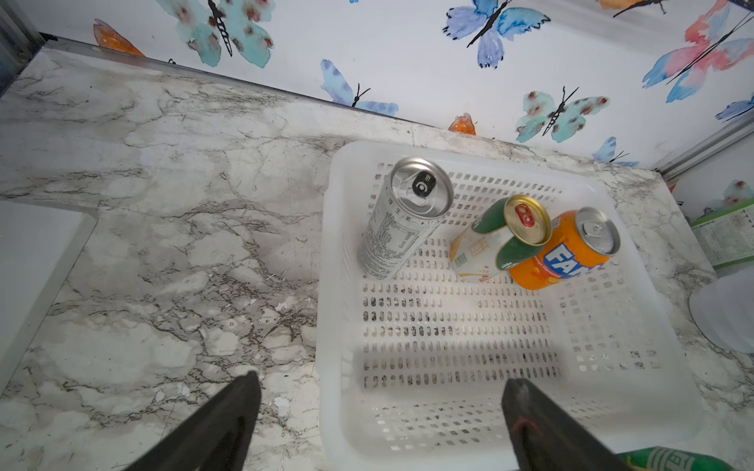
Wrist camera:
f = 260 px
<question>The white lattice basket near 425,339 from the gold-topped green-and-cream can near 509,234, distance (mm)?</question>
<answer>141 mm</answer>
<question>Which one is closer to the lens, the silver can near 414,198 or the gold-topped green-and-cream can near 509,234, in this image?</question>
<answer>The silver can</answer>
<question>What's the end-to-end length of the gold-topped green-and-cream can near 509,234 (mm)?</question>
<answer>117 mm</answer>
